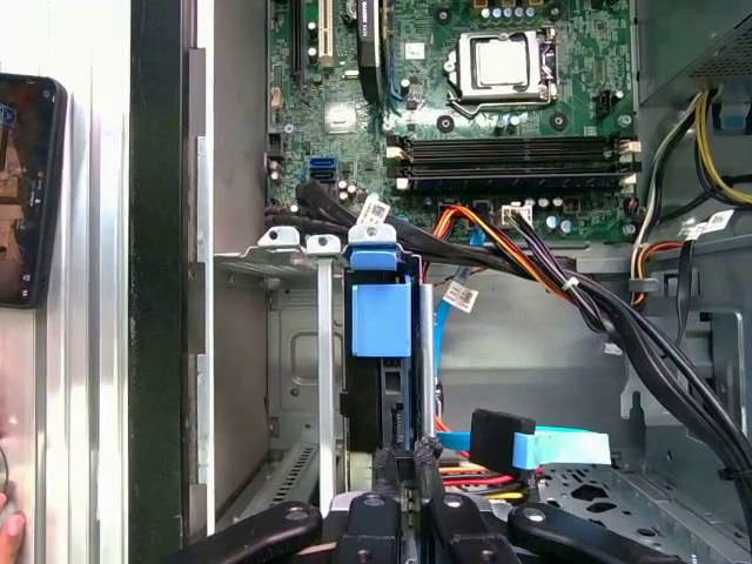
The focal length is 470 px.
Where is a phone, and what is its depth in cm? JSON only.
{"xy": [25, 189], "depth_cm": 32.7}
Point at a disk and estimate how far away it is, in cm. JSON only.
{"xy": [382, 317], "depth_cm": 16.7}
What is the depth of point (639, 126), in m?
0.315
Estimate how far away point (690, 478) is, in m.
0.258
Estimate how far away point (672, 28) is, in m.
0.278
